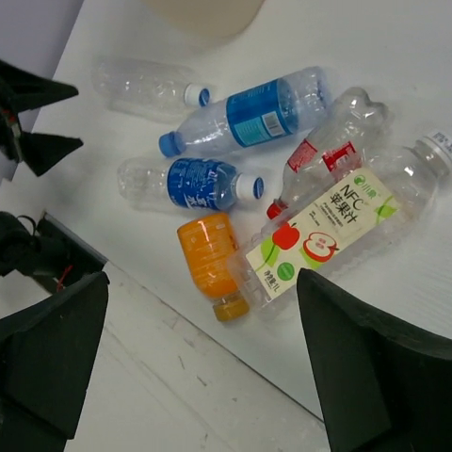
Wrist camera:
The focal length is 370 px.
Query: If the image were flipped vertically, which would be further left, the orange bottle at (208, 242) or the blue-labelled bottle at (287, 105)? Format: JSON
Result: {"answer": "the orange bottle"}
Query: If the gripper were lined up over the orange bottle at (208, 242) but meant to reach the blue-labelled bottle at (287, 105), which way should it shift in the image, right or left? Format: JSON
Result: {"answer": "right"}
